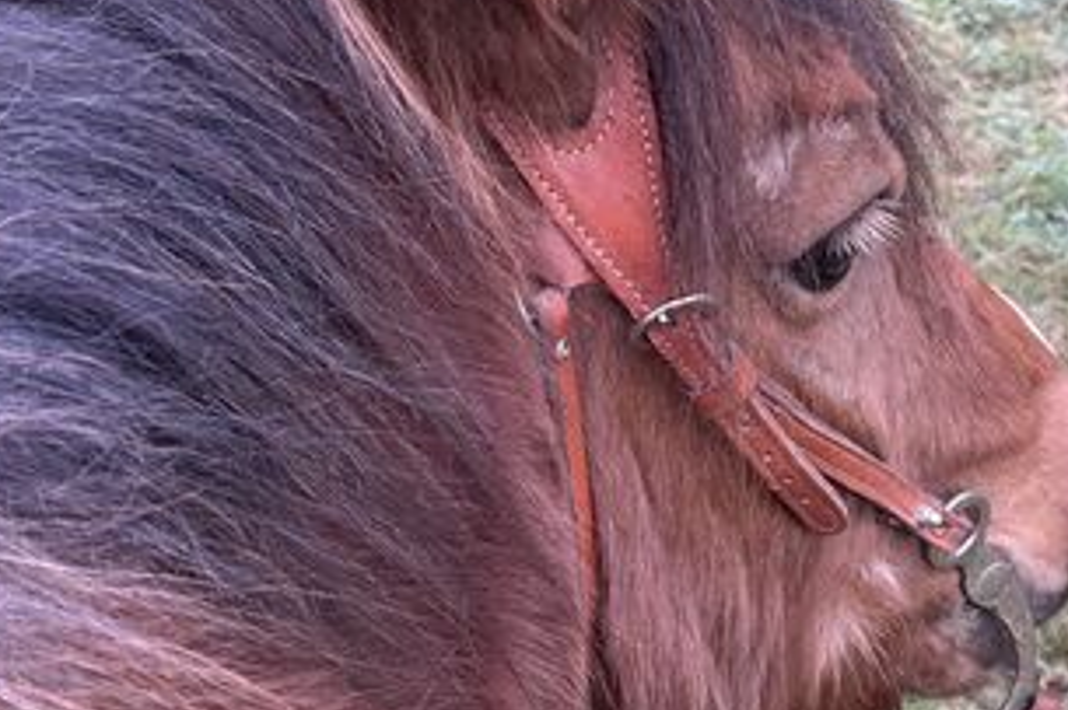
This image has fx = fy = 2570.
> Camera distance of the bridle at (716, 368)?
approx. 85.1 centimeters
